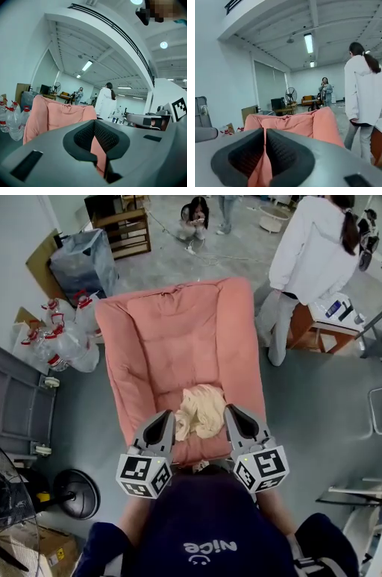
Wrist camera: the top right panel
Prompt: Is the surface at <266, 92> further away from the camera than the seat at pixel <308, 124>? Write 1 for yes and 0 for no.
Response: 1

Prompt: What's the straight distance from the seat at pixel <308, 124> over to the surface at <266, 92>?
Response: 3.16 meters

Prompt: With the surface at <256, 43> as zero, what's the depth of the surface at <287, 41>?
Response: -0.34 meters

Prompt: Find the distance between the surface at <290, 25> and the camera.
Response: 2.00 meters

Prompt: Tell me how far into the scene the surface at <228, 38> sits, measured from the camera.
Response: 1.45 meters

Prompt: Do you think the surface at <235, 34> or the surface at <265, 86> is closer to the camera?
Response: the surface at <235, 34>

